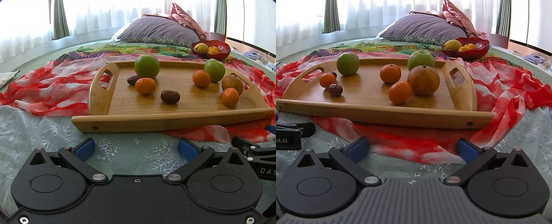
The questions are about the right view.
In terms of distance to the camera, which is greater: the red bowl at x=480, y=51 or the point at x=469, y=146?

Of the red bowl at x=480, y=51 and the point at x=469, y=146, the camera is farther from the red bowl at x=480, y=51.

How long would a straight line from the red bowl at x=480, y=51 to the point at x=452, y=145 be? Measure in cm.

The real-world distance between the red bowl at x=480, y=51 and the point at x=452, y=145 is approximately 45.5 cm.

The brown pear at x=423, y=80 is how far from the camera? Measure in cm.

In camera coordinates, the brown pear at x=423, y=80 has a depth of 19.9 cm.

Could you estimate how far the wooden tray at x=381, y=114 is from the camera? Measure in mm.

The wooden tray at x=381, y=114 is at a depth of 158 mm.

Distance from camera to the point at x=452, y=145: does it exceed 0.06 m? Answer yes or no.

Yes.

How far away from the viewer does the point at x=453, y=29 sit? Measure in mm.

From where the picture was taken, the point at x=453, y=29 is about 818 mm away.

